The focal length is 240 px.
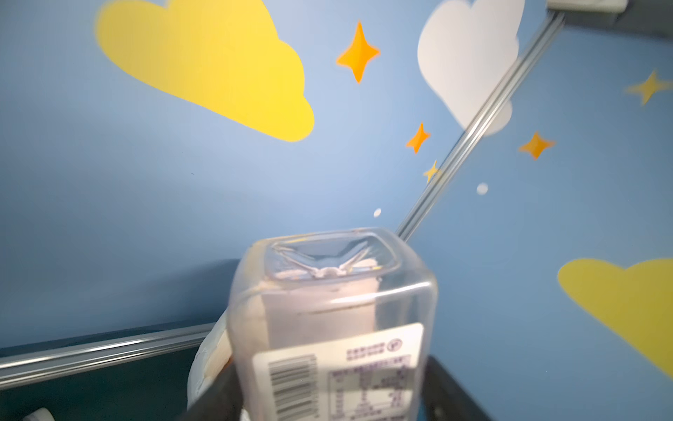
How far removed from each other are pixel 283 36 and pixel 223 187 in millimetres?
208

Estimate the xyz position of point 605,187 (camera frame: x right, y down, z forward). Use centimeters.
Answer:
(55.1, -8.1, 47.2)

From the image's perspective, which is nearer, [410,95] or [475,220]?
[410,95]

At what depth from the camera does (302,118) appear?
0.365m

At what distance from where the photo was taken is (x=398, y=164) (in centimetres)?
56.1

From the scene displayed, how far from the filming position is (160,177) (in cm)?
30.9

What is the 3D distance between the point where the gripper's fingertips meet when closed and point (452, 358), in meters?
0.697

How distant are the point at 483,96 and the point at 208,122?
612 millimetres

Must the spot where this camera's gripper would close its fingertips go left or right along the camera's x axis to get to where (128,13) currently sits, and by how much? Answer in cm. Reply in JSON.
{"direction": "left", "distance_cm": 18.5}

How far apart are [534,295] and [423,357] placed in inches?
24.87

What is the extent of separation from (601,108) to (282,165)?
2.125 feet

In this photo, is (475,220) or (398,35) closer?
(398,35)

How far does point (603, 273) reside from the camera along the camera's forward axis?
46.5 cm

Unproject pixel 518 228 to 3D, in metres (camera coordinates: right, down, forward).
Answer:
(0.446, -0.003, 0.561)

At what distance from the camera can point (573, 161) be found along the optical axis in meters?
0.505

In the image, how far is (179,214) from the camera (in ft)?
1.160

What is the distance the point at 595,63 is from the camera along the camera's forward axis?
1.611 ft

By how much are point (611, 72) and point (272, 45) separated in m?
0.668

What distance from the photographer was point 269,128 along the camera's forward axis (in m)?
0.348

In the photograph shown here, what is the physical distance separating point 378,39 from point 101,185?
415 millimetres

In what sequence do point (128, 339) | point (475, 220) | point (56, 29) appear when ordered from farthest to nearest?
1. point (475, 220)
2. point (128, 339)
3. point (56, 29)

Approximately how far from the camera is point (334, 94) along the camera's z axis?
1.218ft

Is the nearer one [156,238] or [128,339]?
[156,238]

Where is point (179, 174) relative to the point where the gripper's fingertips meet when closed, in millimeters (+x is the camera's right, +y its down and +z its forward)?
(-206, -121, 226)

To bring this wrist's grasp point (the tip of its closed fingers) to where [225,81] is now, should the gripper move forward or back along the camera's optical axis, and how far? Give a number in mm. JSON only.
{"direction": "forward", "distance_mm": 191}

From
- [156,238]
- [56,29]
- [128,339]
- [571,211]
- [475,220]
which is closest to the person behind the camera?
[56,29]

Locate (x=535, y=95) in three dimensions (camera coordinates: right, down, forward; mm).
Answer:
(483, -296, 557)
